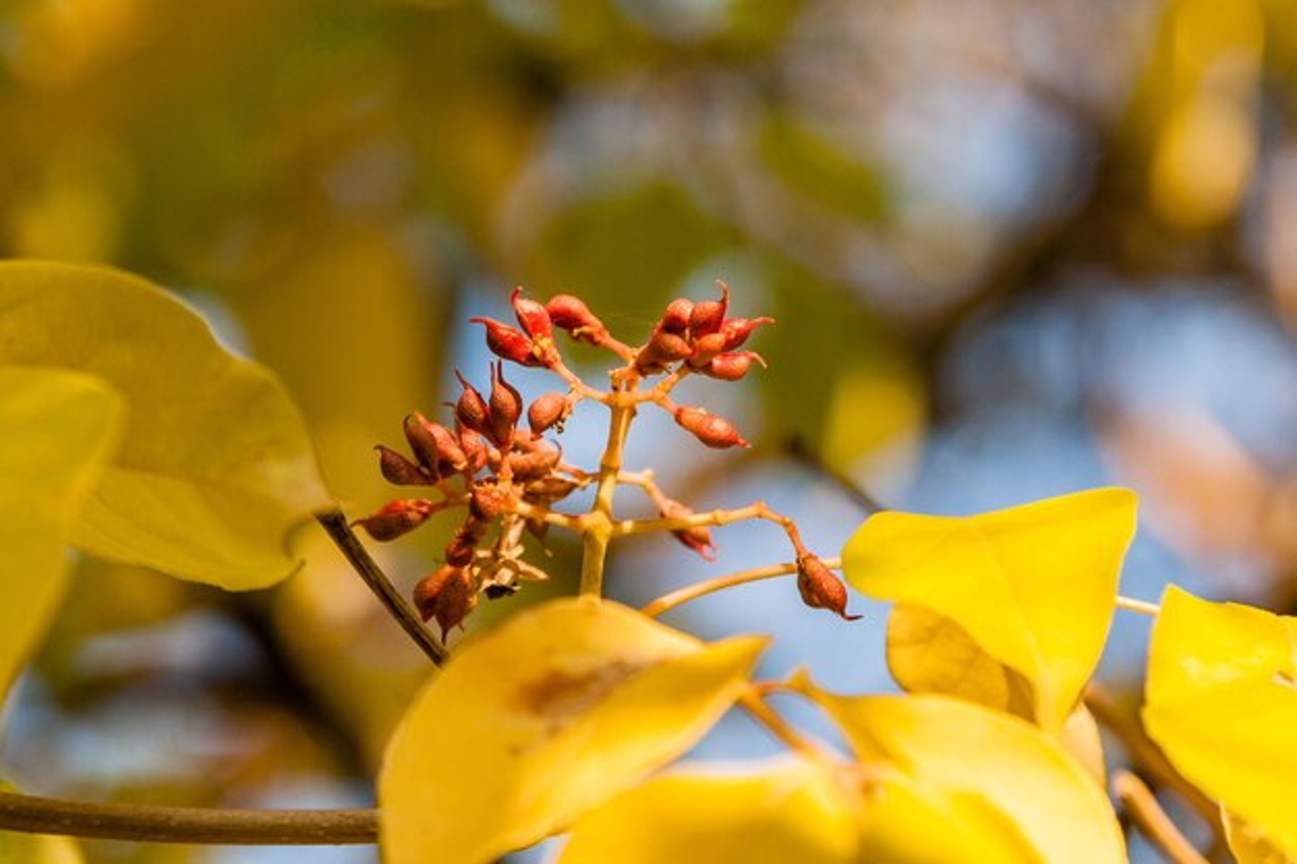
Estimate, in the real 3D scene, the distance from the dried seed pod at (x=396, y=519) to the woody stem at (x=603, y=496). Say it as you would aloud.
Four centimetres.
How long is the leaf stem at (x=724, y=585) physically? Say it as you would aloud.
Three centimetres.
What's the minimum gripper opening that fits around the cluster of red berries at (x=531, y=461)? Say it as you would aloud.
Seven centimetres.
Work out whether the yellow leaf at (x=1010, y=581) or the cluster of red berries at (x=531, y=461) is the more distant one.
The cluster of red berries.
